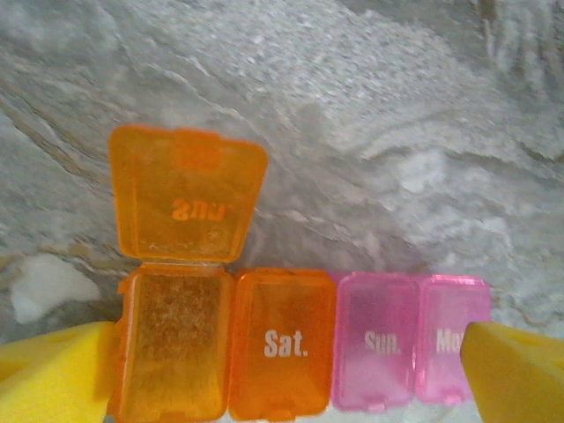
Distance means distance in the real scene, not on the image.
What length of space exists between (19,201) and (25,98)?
0.030m

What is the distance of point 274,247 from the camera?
0.388 feet

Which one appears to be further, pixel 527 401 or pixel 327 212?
pixel 327 212

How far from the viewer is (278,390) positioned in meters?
0.093

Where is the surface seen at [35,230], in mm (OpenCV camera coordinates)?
(-72, 5, 98)

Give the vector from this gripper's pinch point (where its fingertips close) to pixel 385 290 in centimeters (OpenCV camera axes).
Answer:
(2.9, -1.1, 1.3)

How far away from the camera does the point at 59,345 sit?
0.076 meters

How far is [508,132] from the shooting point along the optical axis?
0.151 metres

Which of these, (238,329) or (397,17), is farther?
(397,17)

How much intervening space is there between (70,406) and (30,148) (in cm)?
7.1

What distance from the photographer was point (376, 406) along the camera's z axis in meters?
0.102

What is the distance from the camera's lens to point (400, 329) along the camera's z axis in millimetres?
106

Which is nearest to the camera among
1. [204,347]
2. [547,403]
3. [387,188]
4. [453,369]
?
[547,403]

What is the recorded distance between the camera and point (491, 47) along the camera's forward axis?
0.151 metres

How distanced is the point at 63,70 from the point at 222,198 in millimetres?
66

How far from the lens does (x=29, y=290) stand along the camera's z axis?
97 mm

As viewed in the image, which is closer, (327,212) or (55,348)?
(55,348)

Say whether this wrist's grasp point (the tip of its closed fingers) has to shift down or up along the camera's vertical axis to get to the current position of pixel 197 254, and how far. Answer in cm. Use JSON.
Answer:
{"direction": "up", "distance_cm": 2.4}

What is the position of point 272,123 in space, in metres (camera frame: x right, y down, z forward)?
(-0.005, -0.031, 0.120)

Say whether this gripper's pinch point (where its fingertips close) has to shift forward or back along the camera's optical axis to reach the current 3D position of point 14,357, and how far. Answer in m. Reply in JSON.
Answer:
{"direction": "back", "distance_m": 0.022}

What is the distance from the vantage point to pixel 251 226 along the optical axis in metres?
0.116

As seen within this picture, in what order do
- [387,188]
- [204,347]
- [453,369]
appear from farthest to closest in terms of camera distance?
[387,188], [453,369], [204,347]

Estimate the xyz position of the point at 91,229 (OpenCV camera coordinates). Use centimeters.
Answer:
(-5.8, 0.5, 10.2)

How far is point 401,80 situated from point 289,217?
7.2 cm

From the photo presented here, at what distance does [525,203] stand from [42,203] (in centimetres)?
18.5

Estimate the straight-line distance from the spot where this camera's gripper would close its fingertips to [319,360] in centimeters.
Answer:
1.1

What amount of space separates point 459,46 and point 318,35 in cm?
6.5
